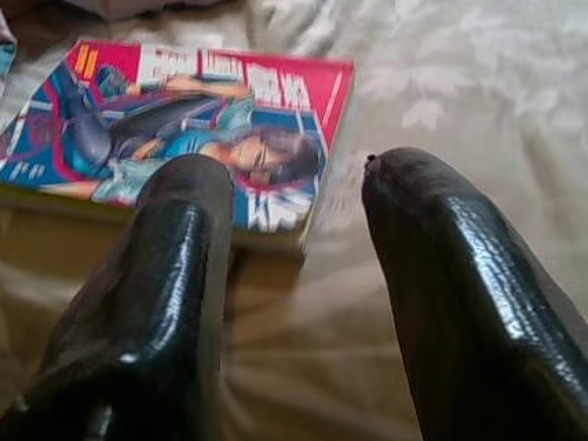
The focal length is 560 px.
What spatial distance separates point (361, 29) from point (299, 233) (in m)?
0.201

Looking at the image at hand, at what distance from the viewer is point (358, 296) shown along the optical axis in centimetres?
27.9

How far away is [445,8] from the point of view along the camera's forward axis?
1.374ft

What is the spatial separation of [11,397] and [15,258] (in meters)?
0.140

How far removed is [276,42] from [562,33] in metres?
0.209

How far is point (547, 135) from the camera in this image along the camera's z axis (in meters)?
0.329

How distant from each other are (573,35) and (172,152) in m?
0.295

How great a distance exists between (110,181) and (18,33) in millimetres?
205

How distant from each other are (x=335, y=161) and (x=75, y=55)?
0.217 meters

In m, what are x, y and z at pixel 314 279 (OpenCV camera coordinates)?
(0.010, 0.030, 0.286)

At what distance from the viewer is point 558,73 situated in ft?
1.190

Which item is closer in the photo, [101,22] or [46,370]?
[46,370]

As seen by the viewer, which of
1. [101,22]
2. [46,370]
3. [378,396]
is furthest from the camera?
[101,22]

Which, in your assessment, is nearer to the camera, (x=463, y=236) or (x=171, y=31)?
(x=463, y=236)

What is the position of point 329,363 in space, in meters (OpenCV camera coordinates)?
(0.017, 0.070, 0.275)

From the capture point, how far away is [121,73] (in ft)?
1.252

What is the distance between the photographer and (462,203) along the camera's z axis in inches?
2.80

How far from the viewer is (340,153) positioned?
0.332 metres

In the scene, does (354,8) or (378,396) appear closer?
(378,396)

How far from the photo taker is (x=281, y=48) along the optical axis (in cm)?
39.9

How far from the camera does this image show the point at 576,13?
403 millimetres

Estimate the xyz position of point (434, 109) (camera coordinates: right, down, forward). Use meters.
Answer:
(0.089, -0.071, 0.350)

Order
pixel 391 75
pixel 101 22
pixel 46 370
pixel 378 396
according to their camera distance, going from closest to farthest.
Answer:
pixel 46 370 → pixel 378 396 → pixel 391 75 → pixel 101 22
